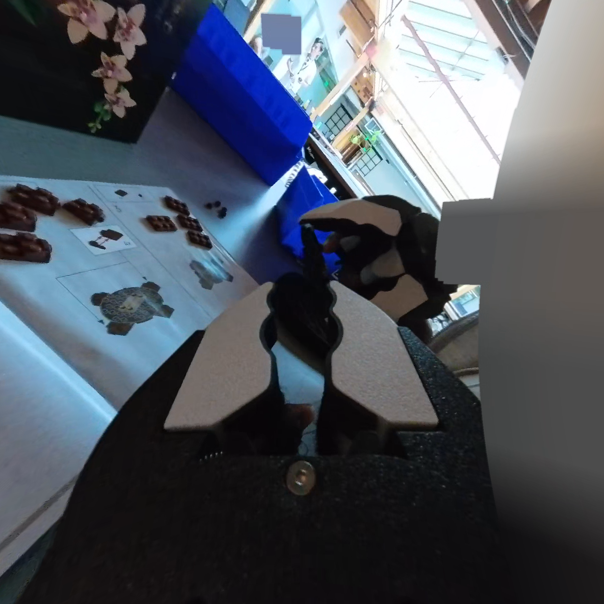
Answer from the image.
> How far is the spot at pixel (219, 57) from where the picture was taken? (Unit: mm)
472 mm, roughly.
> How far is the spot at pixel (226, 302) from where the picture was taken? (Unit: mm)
250 mm, roughly.
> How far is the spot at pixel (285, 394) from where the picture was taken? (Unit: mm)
237 mm, roughly.
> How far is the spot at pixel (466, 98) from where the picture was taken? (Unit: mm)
4621 mm, roughly.
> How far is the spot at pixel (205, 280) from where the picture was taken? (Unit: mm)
246 mm, roughly.
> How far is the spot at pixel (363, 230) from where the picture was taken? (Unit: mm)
195 mm, roughly.
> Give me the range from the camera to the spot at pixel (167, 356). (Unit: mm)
172 mm, roughly.
